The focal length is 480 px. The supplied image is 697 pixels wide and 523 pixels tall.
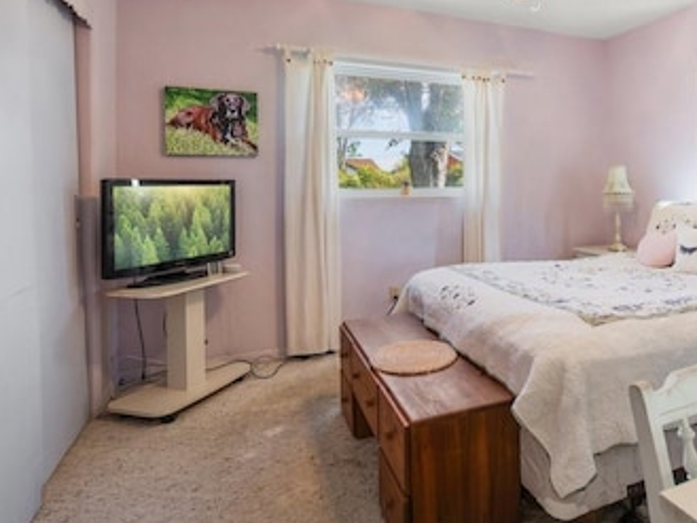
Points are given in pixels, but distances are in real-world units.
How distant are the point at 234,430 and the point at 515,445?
5.03 feet

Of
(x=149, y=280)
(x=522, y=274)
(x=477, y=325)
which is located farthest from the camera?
(x=149, y=280)

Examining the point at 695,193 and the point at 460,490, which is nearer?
the point at 460,490

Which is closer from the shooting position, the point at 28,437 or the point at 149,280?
the point at 28,437

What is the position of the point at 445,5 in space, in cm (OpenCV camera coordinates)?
(74, -193, 329)

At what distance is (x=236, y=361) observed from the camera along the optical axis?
363 cm

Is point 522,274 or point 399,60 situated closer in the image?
point 522,274

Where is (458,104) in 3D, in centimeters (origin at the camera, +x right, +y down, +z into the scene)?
(92, -129, 369)

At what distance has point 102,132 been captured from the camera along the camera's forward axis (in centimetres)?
296

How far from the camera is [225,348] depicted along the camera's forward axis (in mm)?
3621

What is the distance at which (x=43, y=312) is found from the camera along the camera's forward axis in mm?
2339

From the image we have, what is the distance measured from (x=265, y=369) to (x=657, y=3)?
3785mm

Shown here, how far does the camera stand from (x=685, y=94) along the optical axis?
9.90 ft

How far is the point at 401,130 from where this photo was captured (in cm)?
368

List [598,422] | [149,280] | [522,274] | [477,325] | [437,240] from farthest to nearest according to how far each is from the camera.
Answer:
[437,240] → [149,280] → [522,274] → [477,325] → [598,422]

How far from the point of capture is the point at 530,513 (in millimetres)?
1818

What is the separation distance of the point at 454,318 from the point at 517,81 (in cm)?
253

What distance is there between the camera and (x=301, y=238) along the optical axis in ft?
11.6

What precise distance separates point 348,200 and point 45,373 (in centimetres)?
198

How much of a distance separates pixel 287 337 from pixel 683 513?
3.10 metres

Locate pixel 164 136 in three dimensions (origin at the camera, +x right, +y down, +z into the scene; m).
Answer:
(-1.09, -0.83, 3.35)

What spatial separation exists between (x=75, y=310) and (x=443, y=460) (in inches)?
76.4

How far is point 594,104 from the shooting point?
382 cm
